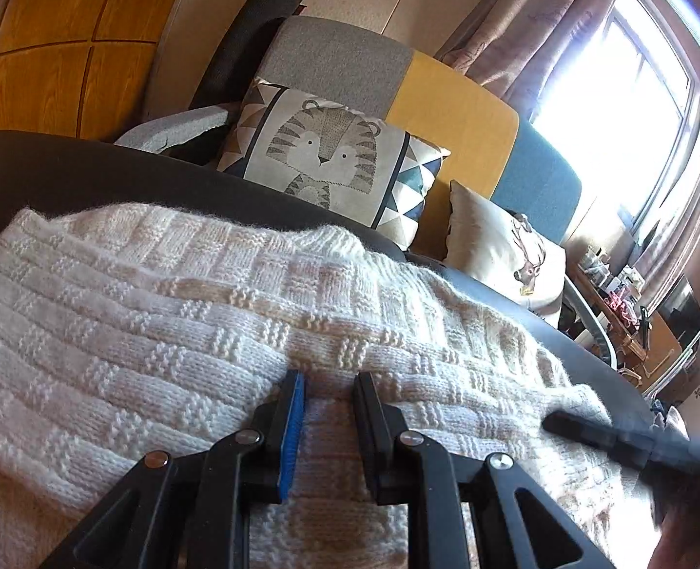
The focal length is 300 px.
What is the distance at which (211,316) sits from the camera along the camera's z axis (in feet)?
0.40

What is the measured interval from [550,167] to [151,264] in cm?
107.5

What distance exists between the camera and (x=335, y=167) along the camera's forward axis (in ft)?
2.07

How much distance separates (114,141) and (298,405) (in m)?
1.27

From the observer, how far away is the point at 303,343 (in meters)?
0.13

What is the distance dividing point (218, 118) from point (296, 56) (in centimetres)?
28.9

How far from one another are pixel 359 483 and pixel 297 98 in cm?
73.8

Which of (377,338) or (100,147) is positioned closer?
(377,338)

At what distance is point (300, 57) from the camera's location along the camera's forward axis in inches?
24.73

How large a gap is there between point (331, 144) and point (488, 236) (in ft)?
1.44

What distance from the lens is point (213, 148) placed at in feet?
2.16

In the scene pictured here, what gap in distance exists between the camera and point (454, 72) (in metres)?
0.66

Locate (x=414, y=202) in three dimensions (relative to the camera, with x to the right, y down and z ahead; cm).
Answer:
(15.6, -19.7, 68.9)

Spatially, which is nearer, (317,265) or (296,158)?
(317,265)

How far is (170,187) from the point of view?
0.23 metres

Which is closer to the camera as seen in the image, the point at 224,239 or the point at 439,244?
the point at 224,239

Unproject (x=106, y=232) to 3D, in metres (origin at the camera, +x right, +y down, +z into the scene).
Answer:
(-0.146, -0.034, 0.135)

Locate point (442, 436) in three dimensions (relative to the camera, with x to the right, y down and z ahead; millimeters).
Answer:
(41, 65, 114)

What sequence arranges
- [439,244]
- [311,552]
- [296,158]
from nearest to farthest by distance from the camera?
[311,552] → [296,158] → [439,244]

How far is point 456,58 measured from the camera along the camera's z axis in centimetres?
74.7

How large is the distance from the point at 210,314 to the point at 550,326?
45.4cm

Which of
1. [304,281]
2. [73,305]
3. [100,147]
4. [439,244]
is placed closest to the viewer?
[73,305]

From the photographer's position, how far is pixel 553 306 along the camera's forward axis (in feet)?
2.50
